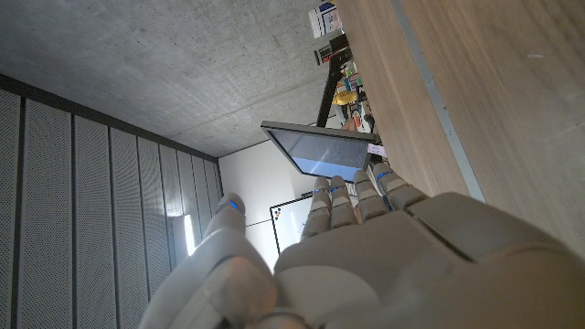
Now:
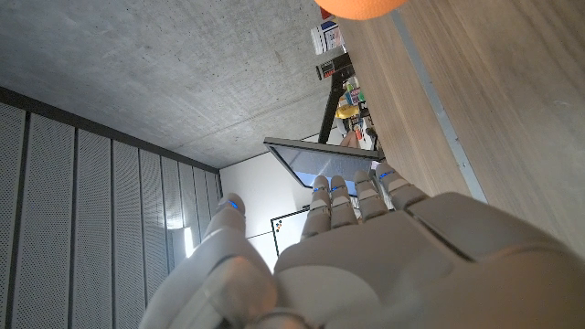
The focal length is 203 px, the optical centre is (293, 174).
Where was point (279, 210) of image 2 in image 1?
[277, 198]
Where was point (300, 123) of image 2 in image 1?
[298, 111]
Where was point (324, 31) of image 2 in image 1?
[322, 13]
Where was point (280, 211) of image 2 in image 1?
[278, 199]
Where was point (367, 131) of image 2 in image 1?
[366, 117]
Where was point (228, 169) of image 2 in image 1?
[227, 158]
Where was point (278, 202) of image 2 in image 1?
[276, 190]
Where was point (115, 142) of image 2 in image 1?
[112, 129]
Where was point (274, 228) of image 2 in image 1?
[273, 216]
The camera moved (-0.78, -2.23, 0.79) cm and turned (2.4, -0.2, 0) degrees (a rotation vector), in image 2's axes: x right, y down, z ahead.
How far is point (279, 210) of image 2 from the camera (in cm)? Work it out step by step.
Same point in image 1: (277, 198)
Lens distortion: small
Without the rotation = (277, 198) rotated by (-2.4, 0.2, 0) degrees = (278, 207)
Shift in y = 207 - 210 = -3 px, too small to triangulate
Depth by eye: about 233.3 cm
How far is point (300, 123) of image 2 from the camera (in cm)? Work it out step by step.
Same point in image 1: (298, 111)
Lens distortion: small
Without the rotation = (298, 111) rotated by (-2.4, 0.2, 0) degrees = (299, 120)
Shift in y = 120 - 123 = -3 px, too small to triangulate
Depth by eye: about 207.0 cm
